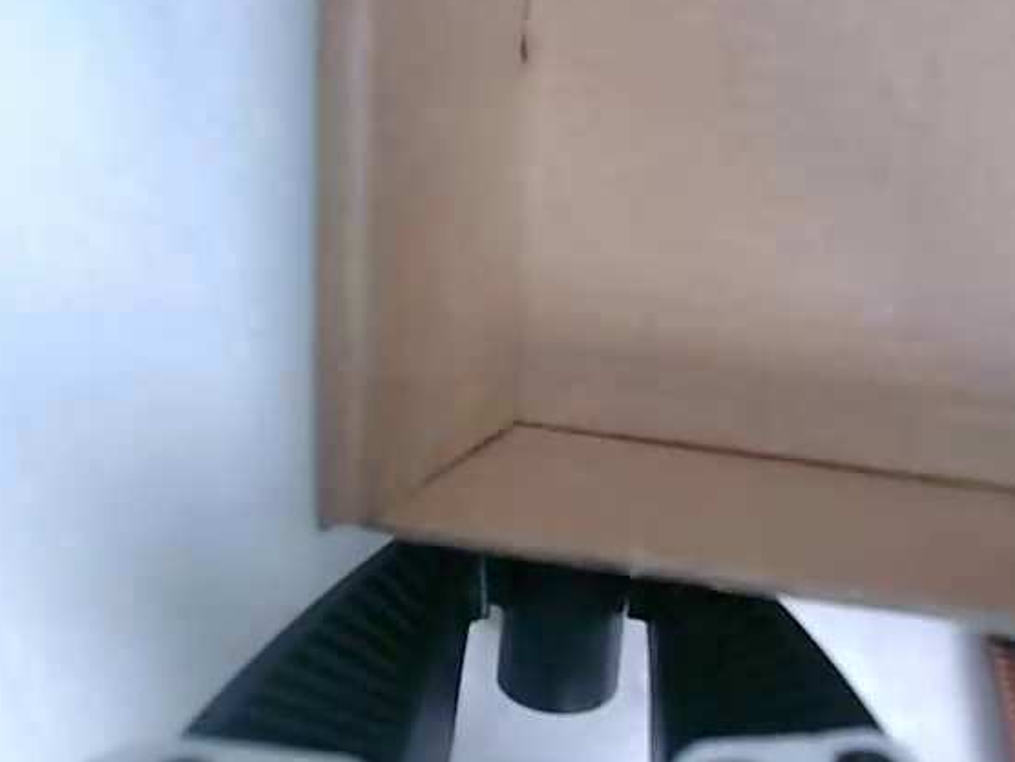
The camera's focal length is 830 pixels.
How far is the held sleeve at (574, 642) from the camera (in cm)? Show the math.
Actual size ≈ 1.7 cm
Opposite edges: (501, 634), (619, 647)
Size in pixels = √((619 − 501)² + (647 − 634)²) = 119 px
Distance = focal length × actual size ÷ size in pixels = 830 × 1.7 ÷ 119 = 11.9 cm
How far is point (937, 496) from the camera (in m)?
0.11
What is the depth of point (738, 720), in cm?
8.5
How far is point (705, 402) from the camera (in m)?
0.12
